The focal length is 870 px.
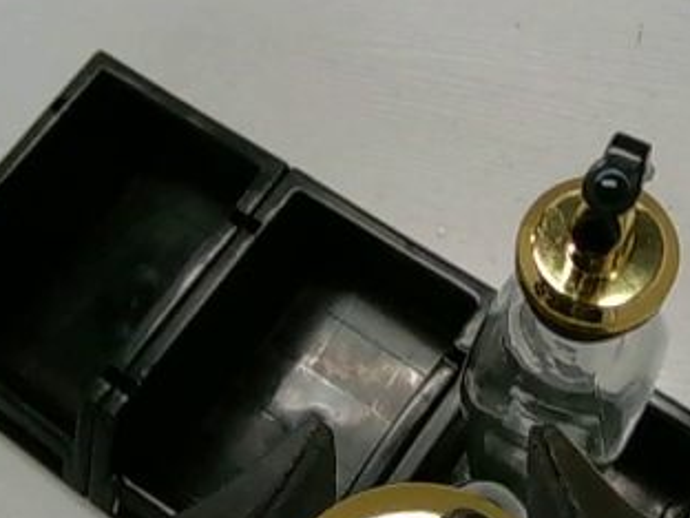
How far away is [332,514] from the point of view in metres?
0.107

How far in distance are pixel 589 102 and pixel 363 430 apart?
0.740 ft

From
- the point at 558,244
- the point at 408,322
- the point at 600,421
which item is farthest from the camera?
the point at 408,322

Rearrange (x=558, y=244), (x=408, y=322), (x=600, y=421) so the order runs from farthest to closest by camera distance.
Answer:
(x=408, y=322) → (x=600, y=421) → (x=558, y=244)

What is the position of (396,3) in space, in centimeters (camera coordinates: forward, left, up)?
(53.7, -3.3, 15.3)

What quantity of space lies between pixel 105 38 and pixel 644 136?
0.327 metres

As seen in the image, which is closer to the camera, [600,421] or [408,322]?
[600,421]

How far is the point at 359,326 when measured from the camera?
1.517ft

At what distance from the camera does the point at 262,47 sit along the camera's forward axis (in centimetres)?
54.0

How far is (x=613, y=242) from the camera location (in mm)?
156

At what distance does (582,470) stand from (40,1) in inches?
21.53

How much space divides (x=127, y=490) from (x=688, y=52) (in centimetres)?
38.6

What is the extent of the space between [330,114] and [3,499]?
27.1 centimetres

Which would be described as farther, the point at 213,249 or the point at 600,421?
the point at 213,249

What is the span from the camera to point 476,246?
1.540ft

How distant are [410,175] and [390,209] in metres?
0.023

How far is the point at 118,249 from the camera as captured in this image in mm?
505

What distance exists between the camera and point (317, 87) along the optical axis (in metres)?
0.524

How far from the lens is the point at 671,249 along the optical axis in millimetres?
177

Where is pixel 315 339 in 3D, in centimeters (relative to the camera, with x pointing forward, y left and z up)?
(46.3, 1.5, -4.3)

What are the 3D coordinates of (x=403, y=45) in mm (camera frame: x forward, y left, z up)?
(526, -36, 125)

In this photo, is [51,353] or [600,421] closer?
[600,421]

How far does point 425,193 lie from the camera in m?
0.487
